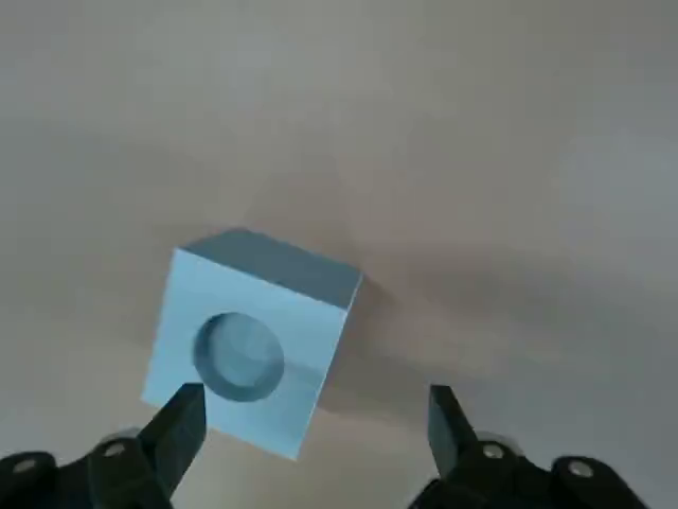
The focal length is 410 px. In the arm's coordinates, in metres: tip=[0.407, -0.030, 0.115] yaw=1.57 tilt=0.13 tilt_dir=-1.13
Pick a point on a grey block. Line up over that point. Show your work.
Grey block: pixel (238, 355)
Going straight down, the gripper lands at: (336, 348)
Gap right in the image ~ -0.056 m
Gap up in the image ~ -0.013 m
Image right, in the arm's axes = (cos(yaw), sin(yaw)) = (cos(1.57), sin(1.57)) = (0.001, 1.000)
Image up, in the arm's axes = (-sin(yaw), cos(yaw)) = (-1.000, 0.001)
Move = gap right * image right + gap up * image up = -0.056 * (0.001, 1.000) + (-0.013) * (-1.000, 0.001) = (0.013, -0.056) m
Goal = tip + move = (0.407, -0.030) + (0.013, -0.056) = (0.420, -0.086) m
Length of the move = sqrt(0.013**2 + (-0.056)**2) = 0.057 m
Lined up before moving (within 0.02 m)? 0.057 >= 0.02, so no
